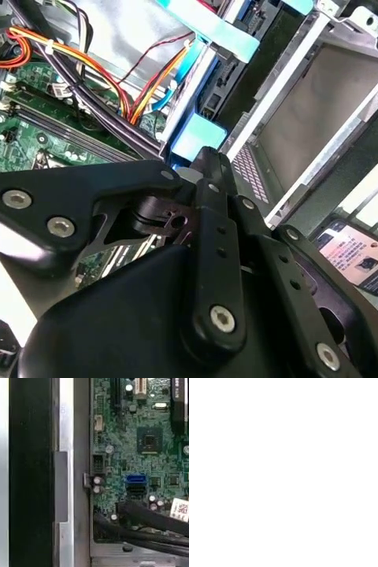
Q1. What is the distance between the camera and point 111,553?
A1. approx. 326 millimeters

Q2. Let me know the depth of point 126,428.
A2. approx. 329 millimeters

Q3. Please report the distance between the lens and point 12,465.
A3. approx. 178 millimeters

